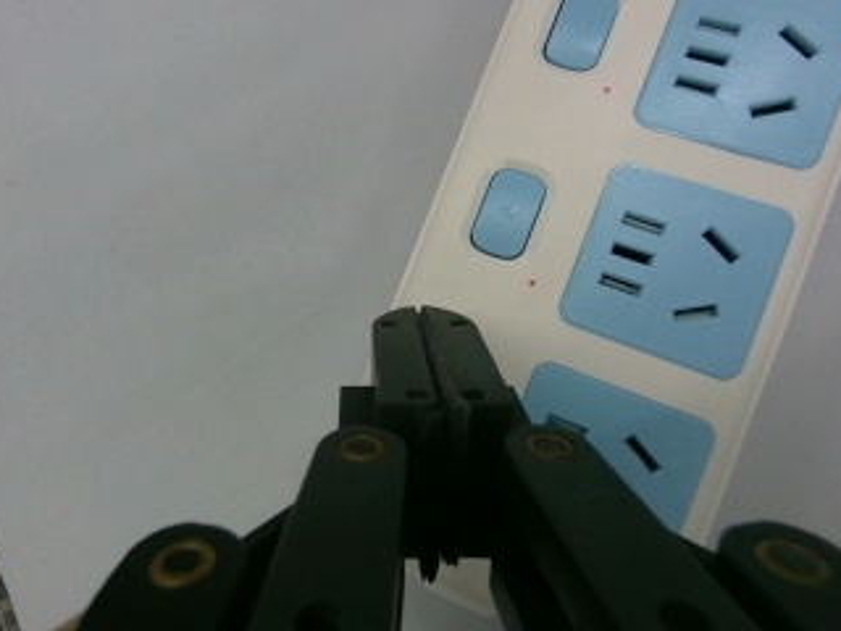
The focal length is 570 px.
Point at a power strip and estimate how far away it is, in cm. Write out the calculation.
Position in the image: (660, 251)
Edge pixels: (458, 141), (805, 272)
Size in pixels = √((805 - 458)² + (272 - 141)²) = 371 px
Physical size ≈ 7.0 cm
Distance from the camera = focal length · physical size / size in pixels = 570 · 7.0 / 371 = 10.8 cm
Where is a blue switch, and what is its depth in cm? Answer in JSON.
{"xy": [505, 214], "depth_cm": 11.6}
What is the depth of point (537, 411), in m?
0.110
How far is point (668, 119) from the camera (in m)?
0.111
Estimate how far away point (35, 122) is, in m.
0.180
